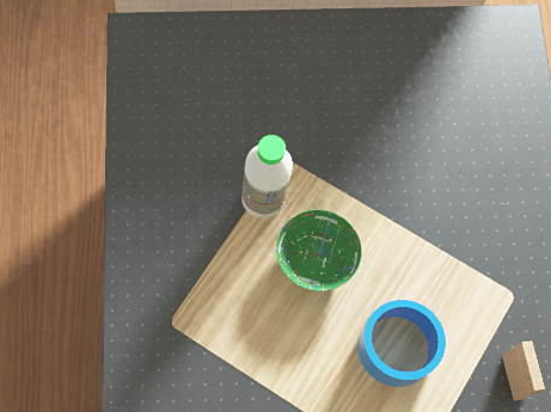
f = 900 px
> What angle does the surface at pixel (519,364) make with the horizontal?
90 degrees
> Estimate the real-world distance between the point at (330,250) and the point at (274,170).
15.6 centimetres
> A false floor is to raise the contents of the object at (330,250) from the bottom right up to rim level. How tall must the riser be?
4.2 centimetres
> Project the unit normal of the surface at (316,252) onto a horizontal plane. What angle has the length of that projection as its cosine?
90 degrees
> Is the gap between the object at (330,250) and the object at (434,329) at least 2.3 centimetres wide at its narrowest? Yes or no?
yes
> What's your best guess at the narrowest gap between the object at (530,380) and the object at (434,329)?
7.8 centimetres
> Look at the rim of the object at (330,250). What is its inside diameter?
9.9 centimetres
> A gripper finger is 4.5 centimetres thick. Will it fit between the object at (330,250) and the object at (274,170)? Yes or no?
no
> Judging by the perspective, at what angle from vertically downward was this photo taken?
21 degrees
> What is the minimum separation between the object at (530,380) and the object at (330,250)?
19.6 centimetres
